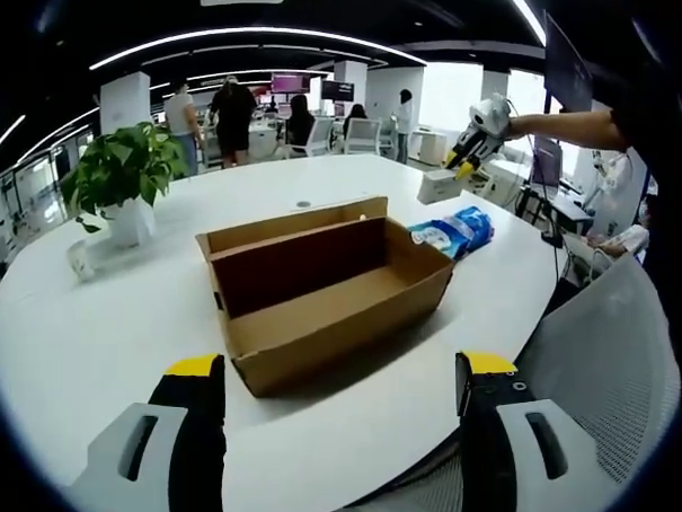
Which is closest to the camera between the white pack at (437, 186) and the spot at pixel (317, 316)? the spot at pixel (317, 316)
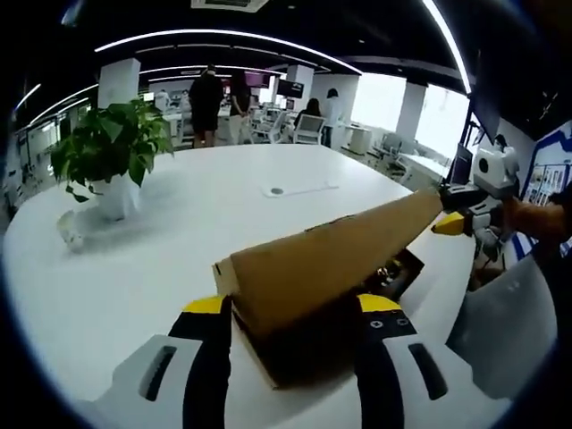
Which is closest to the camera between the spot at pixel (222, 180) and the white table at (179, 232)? the white table at (179, 232)
